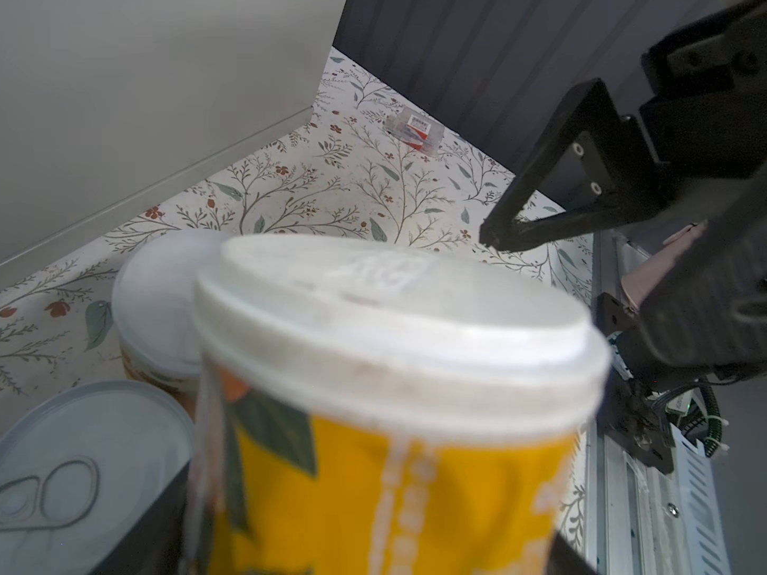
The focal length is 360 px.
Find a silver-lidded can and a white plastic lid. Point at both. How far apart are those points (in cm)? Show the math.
Silver-lidded can: pixel (79, 468), depth: about 13.6 cm
White plastic lid: pixel (153, 288), depth: about 16.0 cm
Difference in the image plane: about 6.5 cm
Depth difference = 16.0 - 13.6 = 2.4 cm
Distance = sqrt(difference in the image plane^2 + depth difference^2) = sqrt(6.5^2 + 2.4^2) = 6.9 cm
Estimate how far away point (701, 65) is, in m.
0.132
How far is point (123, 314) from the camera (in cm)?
15.0
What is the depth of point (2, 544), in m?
0.118
